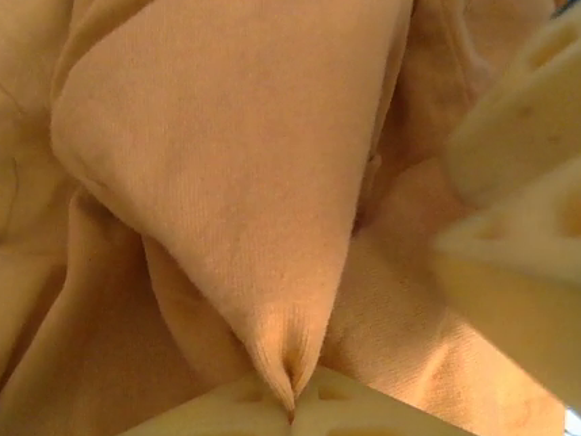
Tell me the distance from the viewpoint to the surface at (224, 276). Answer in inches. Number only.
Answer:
3.0
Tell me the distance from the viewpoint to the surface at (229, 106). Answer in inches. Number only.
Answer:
3.4
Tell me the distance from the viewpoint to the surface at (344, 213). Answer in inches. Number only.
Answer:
3.2
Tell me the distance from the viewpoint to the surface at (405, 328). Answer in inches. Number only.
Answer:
4.0
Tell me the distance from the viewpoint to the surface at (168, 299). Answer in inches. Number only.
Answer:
4.1
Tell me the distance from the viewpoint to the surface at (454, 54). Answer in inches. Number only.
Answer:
4.4
